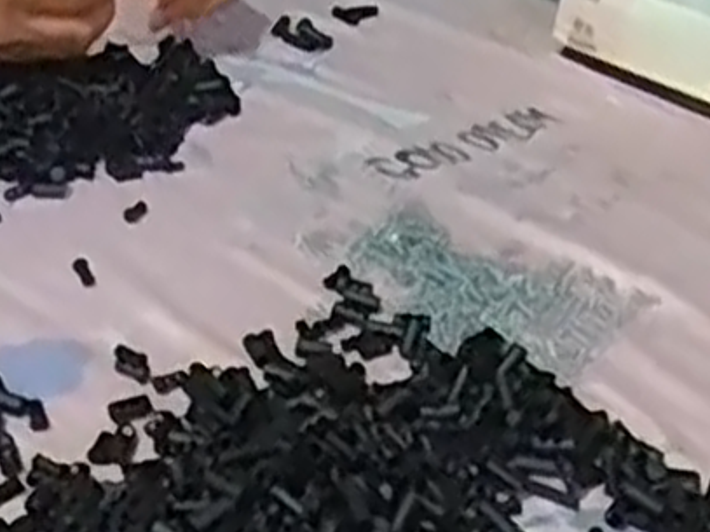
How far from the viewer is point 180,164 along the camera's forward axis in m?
0.757

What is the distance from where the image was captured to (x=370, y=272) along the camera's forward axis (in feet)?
2.200

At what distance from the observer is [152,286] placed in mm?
643

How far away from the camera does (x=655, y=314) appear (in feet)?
2.212

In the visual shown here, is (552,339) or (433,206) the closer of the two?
(552,339)

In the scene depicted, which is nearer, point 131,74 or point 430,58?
point 131,74

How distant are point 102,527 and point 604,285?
1.113 ft

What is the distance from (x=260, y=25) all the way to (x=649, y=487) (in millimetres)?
512

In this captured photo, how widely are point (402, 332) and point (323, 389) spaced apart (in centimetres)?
7.2

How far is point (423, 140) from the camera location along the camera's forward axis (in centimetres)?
82.8

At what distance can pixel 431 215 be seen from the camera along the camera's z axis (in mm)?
728

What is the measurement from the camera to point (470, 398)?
57.7cm

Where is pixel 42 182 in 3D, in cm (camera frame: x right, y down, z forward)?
(-17.8, -4.8, 71.0)

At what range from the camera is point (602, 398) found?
1.974ft

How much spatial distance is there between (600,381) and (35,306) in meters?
0.277

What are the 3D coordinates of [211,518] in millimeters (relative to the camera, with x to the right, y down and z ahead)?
(-52, 92, 455)

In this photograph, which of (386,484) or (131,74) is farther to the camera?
(131,74)

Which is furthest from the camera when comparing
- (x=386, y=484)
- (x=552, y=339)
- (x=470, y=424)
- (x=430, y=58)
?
(x=430, y=58)

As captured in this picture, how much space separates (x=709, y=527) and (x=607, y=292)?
0.599ft

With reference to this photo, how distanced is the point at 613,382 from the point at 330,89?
349 mm

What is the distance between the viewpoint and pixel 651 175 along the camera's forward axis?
0.805 meters

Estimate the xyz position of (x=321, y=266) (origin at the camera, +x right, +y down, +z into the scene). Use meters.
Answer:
(-0.018, 0.000, 0.669)

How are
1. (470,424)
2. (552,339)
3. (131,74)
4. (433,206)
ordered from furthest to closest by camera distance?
1. (131,74)
2. (433,206)
3. (552,339)
4. (470,424)
